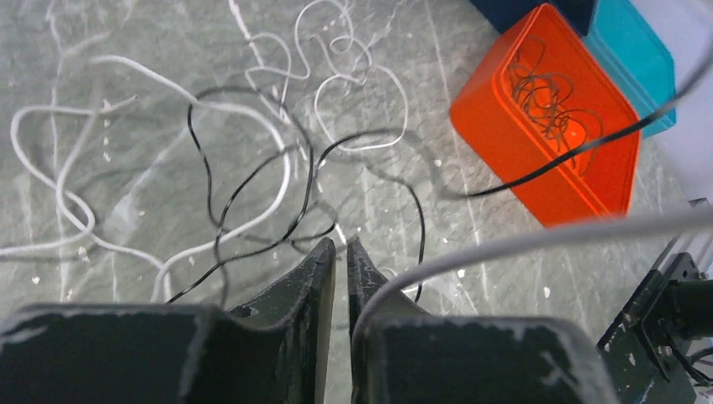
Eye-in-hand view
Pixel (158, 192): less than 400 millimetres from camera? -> yep
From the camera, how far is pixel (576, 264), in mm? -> 369 millimetres
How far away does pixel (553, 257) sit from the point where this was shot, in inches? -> 14.0 inches
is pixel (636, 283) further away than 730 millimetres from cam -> nope
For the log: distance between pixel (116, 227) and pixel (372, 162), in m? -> 0.170 metres
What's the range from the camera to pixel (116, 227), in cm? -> 18.4 centimetres
